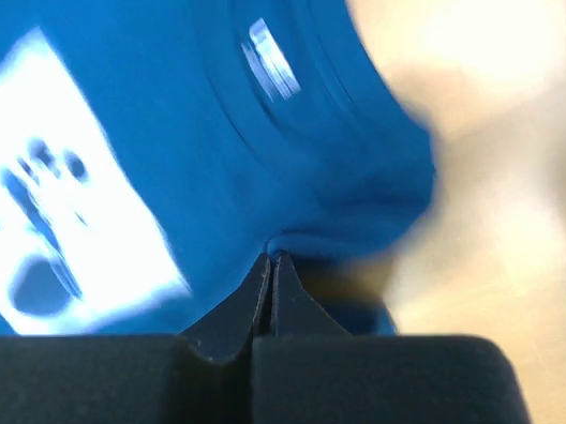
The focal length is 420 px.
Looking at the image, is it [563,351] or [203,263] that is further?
[203,263]

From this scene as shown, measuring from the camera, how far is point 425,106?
20.6 cm

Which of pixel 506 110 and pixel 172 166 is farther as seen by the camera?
pixel 172 166

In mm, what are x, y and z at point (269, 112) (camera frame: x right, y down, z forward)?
(-7, -53, 227)

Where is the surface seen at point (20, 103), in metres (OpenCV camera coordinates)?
(-0.175, -0.073, 0.281)

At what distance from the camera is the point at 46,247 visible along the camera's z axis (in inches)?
12.28

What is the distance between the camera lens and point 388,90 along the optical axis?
209 mm

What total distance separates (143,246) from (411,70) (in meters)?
0.20

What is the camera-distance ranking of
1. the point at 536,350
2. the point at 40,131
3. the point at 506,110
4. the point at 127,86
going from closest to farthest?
the point at 506,110
the point at 536,350
the point at 127,86
the point at 40,131

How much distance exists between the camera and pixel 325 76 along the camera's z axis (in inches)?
8.32

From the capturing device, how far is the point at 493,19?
18.7 cm

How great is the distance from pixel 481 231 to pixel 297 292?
143 millimetres

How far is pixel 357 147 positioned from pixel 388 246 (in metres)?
0.06

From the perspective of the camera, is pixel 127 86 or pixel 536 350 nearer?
pixel 536 350

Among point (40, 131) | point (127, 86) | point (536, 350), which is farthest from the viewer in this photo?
point (40, 131)

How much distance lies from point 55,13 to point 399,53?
20.3 centimetres

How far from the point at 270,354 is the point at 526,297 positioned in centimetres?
22.1

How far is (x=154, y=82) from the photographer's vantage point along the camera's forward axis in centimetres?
24.3

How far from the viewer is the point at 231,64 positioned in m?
0.23

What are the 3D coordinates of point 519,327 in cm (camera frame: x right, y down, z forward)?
(12.4, 6.0, 21.7)

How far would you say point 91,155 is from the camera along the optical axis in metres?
0.28

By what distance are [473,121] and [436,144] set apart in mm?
20

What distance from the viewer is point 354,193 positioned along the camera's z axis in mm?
223
